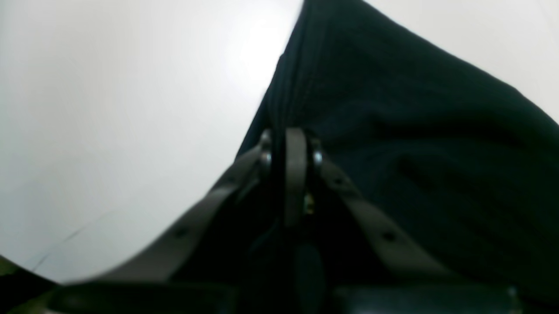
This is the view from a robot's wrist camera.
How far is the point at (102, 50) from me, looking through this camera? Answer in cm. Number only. 13.1
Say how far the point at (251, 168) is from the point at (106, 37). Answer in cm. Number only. 11.9
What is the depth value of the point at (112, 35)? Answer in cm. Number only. 13.3
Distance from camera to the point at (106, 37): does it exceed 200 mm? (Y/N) N
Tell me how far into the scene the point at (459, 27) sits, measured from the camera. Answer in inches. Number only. 7.1
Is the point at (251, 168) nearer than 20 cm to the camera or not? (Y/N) Y
